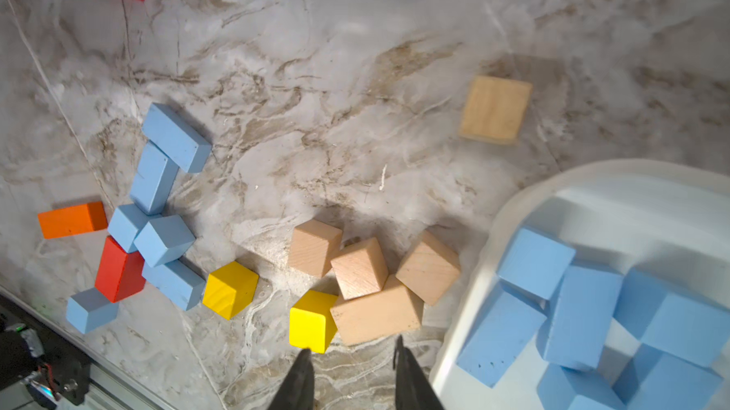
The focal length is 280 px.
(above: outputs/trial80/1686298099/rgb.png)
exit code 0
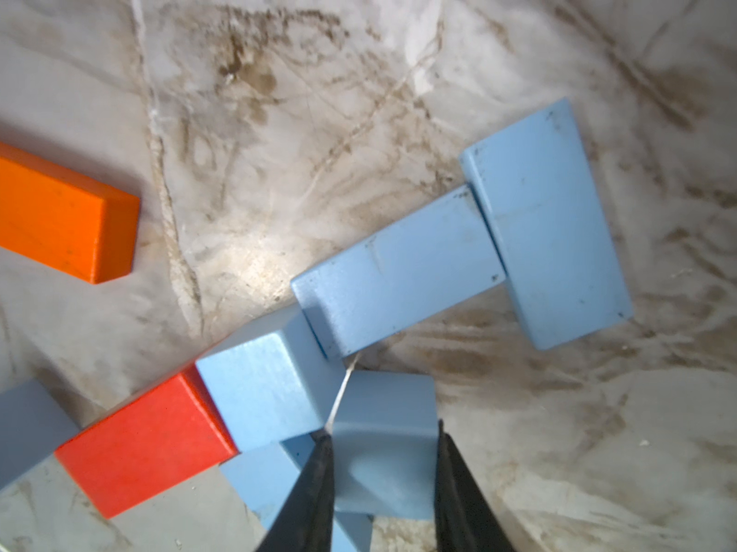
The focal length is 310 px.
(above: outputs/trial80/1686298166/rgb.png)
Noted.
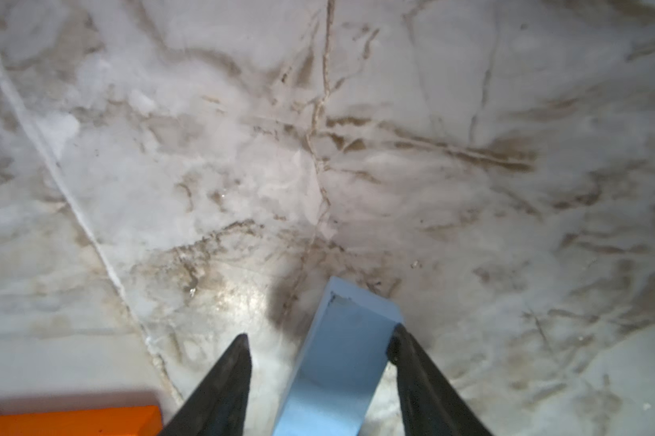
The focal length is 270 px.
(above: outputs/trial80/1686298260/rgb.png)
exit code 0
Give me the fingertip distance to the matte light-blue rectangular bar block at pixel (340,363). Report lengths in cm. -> 0.7 cm
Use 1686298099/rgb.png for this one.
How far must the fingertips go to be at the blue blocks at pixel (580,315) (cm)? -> 14.6 cm
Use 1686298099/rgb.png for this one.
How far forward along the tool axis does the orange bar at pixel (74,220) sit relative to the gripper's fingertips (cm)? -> 19.2 cm
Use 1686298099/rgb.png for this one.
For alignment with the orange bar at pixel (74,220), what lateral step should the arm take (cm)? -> left: 30.4 cm
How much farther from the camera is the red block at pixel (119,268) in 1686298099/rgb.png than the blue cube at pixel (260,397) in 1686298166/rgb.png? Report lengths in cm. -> 17.2 cm
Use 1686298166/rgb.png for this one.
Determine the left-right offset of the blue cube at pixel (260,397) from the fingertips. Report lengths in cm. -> left: 3.6 cm
